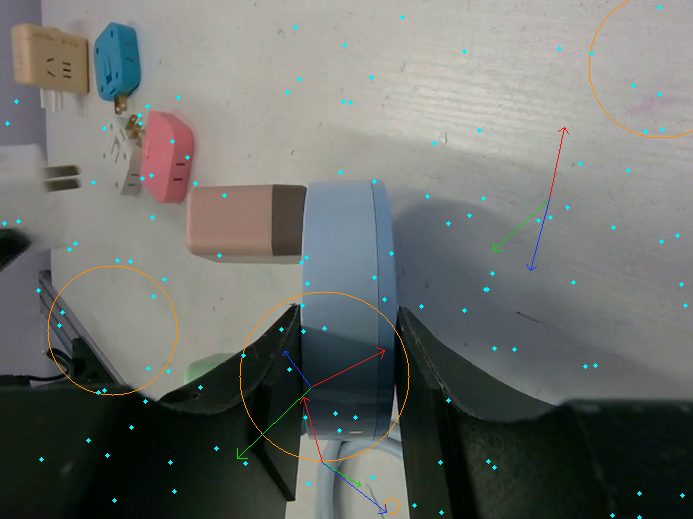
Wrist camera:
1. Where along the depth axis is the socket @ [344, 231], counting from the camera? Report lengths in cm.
13.0 centimeters
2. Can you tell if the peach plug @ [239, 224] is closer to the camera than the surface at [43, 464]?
No
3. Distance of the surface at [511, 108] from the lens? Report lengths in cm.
16.3 centimeters
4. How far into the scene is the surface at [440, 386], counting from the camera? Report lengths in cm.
8.0 centimeters
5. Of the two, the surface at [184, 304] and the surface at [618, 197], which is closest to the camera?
The surface at [618, 197]
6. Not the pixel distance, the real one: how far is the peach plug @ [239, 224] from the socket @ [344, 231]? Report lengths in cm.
4.5 centimeters
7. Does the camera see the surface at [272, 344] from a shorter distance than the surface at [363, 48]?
Yes
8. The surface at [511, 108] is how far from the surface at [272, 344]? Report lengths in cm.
12.7 centimeters
